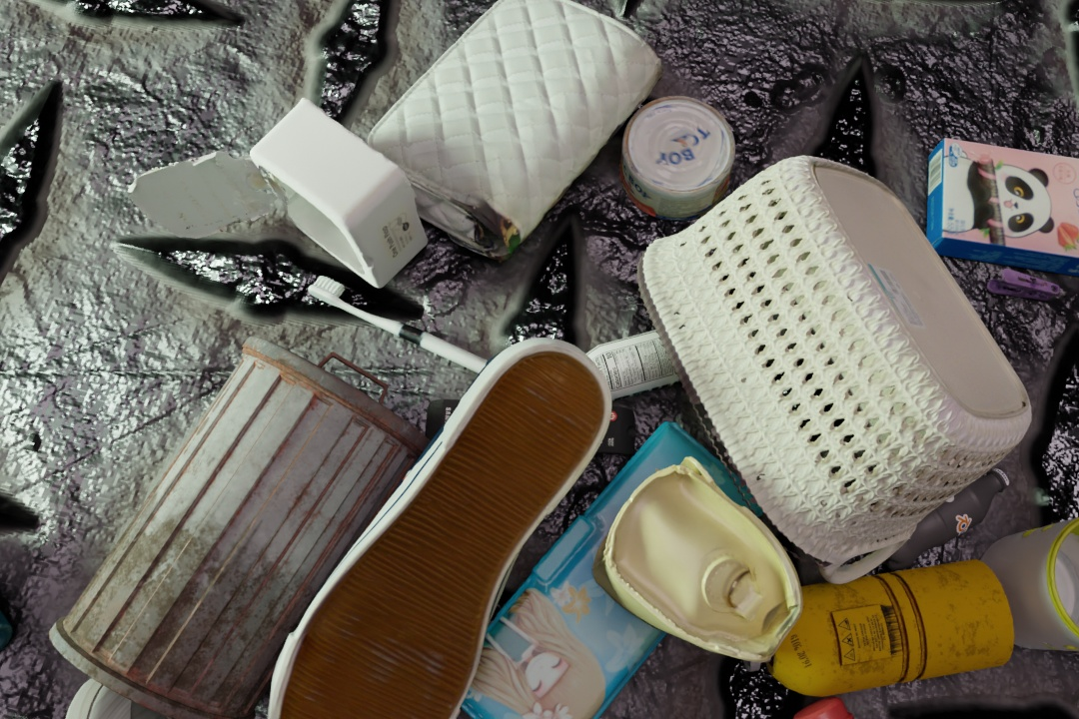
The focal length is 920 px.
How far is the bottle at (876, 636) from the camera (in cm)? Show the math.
Endpoints: (769, 662), (1013, 623)
True span ≈ 16.0 cm
Span in the image = sqrt((1013 - 769)^2 + (662 - 623)^2) = 247 px
Distance from the camera = focal length * true span / span in the image = 920 * 16.0 / 247 = 59.6 cm
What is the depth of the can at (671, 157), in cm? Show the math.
Endpoints: (678, 96), (678, 219)
True span ≈ 9.4 cm
Span in the image = 219 - 96 = 123 px
Distance from the camera = focal length * true span / span in the image = 920 * 9.4 / 123 = 70.3 cm
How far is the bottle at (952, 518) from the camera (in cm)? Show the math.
Endpoints: (884, 568), (1008, 478)
True span ≈ 10.7 cm
Span in the image = sqrt((1008 - 884)^2 + (568 - 478)^2) = 153 px
Distance from the camera = focal length * true span / span in the image = 920 * 10.7 / 153 = 64.3 cm
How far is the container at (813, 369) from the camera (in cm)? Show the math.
Endpoints: (726, 197), (931, 512)
True span ≈ 23.5 cm
Span in the image = sqrt((931 - 726)^2 + (512 - 197)^2) = 376 px
Distance from the camera = focal length * true span / span in the image = 920 * 23.5 / 376 = 57.5 cm
